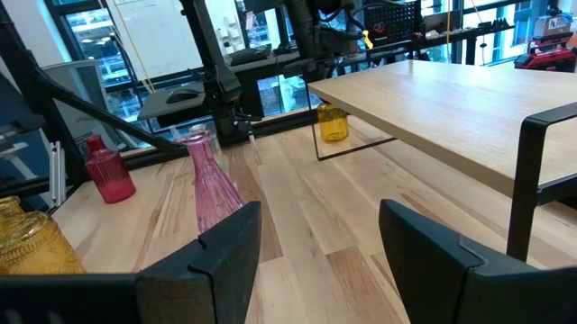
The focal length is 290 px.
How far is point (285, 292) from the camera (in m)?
0.295
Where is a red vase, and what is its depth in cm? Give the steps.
Position in the image: (105, 165)
Opposite edges: (91, 136), (122, 199)
Size in pixels = √((122 − 91)² + (199 − 136)²) = 70 px
True size ≈ 12.9 cm
Distance from the camera = focal length × true size ÷ size in pixels = 290 × 12.9 ÷ 70 = 53.4 cm
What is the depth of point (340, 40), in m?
0.529
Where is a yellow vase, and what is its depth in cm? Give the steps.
Position in the image: (334, 122)
Opposite edges: (319, 123), (346, 120)
Size in pixels = √((346 − 319)² + (123 − 120)²) = 27 px
True size ≈ 5.7 cm
Distance from the camera = focal length × true size ÷ size in pixels = 290 × 5.7 ÷ 27 = 61.2 cm
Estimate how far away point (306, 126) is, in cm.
77.1
